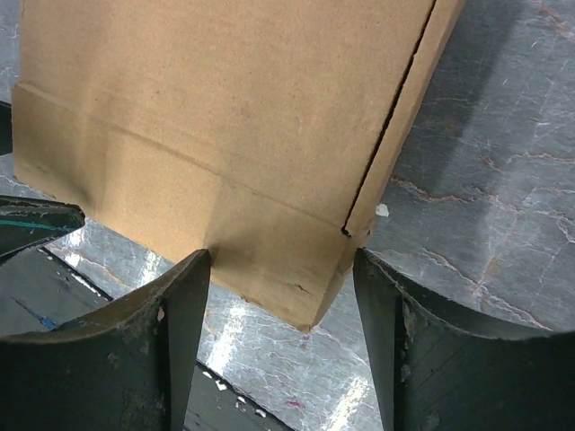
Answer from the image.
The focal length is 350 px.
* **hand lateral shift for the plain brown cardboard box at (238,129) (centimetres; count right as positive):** -1.5
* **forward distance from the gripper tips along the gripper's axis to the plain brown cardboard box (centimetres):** 2.7
